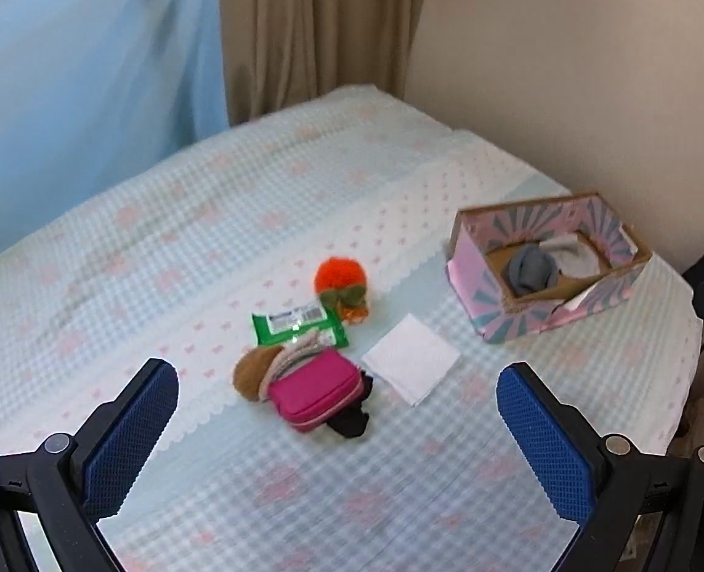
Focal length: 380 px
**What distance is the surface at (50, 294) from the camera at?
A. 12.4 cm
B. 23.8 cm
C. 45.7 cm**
C. 45.7 cm

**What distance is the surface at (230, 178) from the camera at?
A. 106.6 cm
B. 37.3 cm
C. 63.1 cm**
C. 63.1 cm

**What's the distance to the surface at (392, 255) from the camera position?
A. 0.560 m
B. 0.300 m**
A. 0.560 m

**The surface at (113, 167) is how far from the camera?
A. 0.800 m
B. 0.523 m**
A. 0.800 m

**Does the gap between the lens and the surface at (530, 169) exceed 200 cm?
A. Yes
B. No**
B. No

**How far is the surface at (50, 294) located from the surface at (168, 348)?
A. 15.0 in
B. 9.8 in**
B. 9.8 in

